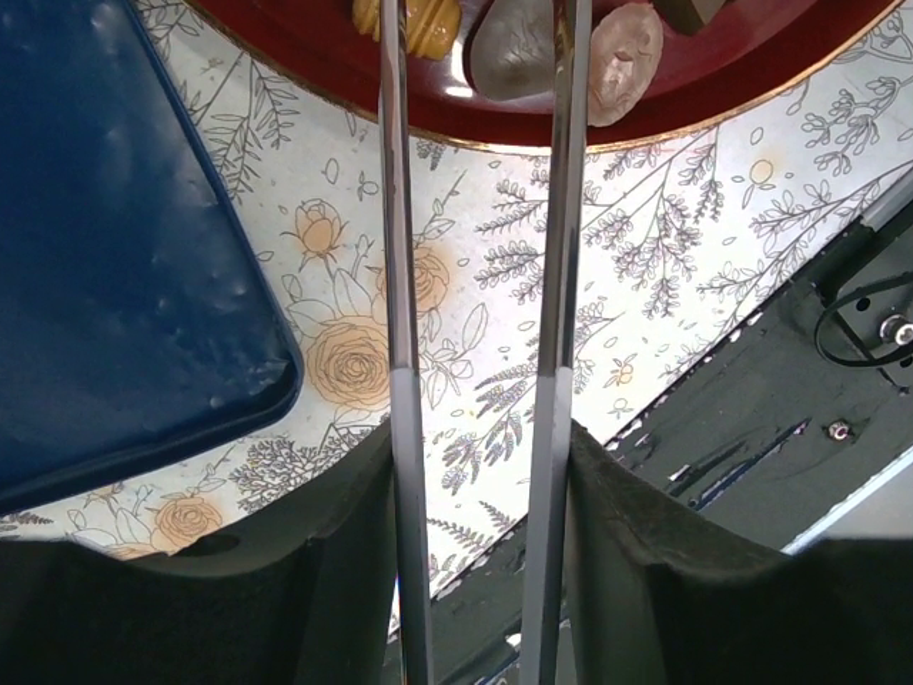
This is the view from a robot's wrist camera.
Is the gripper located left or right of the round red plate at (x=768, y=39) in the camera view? Left.
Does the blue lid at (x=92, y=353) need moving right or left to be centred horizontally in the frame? Right.
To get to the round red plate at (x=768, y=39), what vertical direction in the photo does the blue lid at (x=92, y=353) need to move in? Up.
